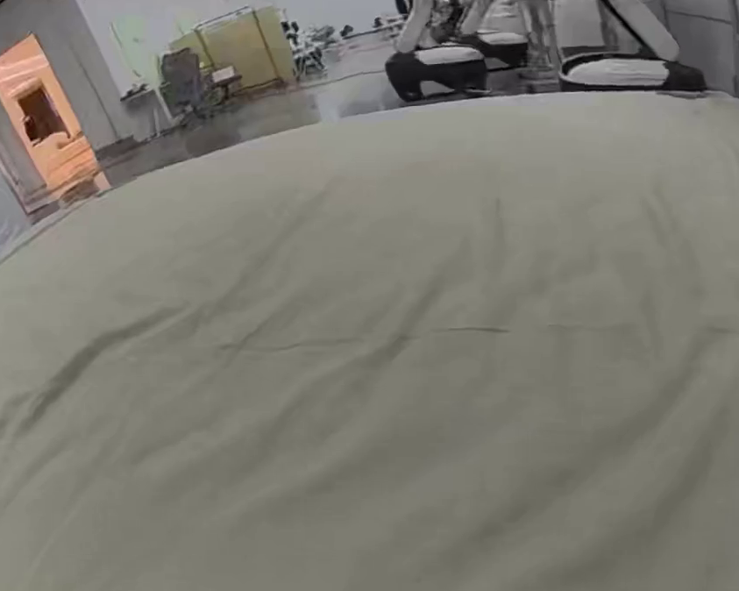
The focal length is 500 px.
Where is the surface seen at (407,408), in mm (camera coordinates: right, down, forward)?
(19, 53, 236)

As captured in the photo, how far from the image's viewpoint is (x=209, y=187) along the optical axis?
768 millimetres

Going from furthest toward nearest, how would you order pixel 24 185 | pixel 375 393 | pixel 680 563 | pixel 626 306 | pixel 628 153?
pixel 24 185
pixel 628 153
pixel 626 306
pixel 375 393
pixel 680 563

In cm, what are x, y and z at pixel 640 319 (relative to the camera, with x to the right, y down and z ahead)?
(15.6, 0.4, 26.7)

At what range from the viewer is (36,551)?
0.606 ft

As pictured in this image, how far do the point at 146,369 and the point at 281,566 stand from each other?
200mm

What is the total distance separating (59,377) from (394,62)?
143.82 inches

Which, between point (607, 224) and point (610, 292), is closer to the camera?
point (610, 292)

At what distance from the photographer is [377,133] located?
811 millimetres

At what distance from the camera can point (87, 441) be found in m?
0.257

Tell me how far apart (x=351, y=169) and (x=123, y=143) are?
6.909 metres

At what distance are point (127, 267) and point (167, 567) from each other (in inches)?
17.24

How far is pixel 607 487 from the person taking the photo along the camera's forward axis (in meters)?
0.176

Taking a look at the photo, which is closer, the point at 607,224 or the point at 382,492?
the point at 382,492

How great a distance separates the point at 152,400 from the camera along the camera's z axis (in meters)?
0.282

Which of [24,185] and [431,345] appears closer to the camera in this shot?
[431,345]

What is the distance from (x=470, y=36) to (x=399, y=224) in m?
4.476

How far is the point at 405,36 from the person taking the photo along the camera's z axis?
3461mm

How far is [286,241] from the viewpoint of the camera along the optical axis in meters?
0.459

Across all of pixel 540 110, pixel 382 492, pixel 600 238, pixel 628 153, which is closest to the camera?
pixel 382 492

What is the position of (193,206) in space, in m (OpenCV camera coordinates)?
(-0.241, -0.135, 0.680)

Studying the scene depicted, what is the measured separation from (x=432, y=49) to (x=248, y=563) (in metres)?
3.841

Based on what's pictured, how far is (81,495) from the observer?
0.217 meters
